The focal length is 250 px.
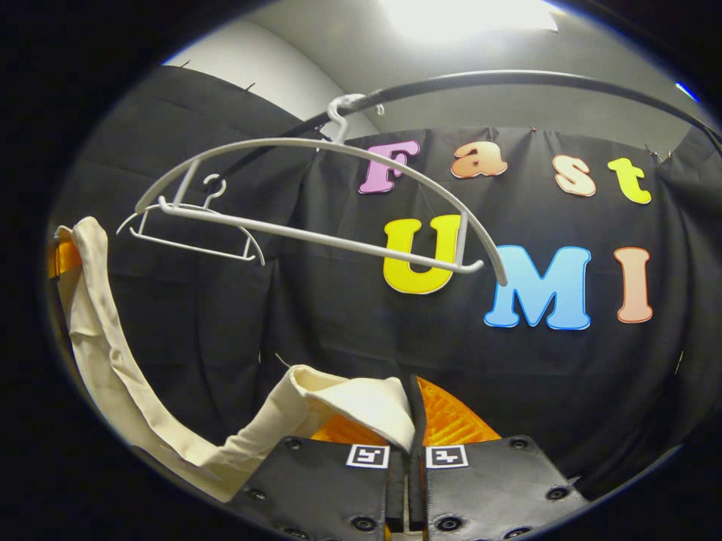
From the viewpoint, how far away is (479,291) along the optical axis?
0.688 metres

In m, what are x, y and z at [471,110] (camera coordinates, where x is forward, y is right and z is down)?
(1.777, 1.025, -1.922)

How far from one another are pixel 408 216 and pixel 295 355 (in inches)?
29.96

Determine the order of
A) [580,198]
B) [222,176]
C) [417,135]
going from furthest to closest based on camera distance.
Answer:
[417,135], [580,198], [222,176]

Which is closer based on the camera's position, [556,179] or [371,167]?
[556,179]

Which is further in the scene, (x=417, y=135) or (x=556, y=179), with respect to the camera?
(x=417, y=135)

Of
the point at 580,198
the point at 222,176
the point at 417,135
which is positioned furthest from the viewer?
the point at 417,135

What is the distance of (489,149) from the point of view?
2.570 feet

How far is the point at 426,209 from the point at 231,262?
0.800 m

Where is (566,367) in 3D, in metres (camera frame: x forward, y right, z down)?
(0.480, 0.615, 0.344)

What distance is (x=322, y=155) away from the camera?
1.216 meters

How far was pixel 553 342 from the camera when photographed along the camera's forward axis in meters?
0.527

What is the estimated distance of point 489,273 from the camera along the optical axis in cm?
68.6

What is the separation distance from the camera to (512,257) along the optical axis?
65.7cm

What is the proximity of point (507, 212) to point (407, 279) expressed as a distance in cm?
44.8

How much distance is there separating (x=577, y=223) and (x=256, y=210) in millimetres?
1256

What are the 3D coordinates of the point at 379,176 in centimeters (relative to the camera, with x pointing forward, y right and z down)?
(100.8, 6.8, -47.7)

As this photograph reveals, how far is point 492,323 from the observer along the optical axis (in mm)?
644

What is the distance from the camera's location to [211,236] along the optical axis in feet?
2.658

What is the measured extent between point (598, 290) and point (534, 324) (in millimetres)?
259

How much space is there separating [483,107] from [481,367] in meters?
2.619

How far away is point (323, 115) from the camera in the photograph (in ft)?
0.696
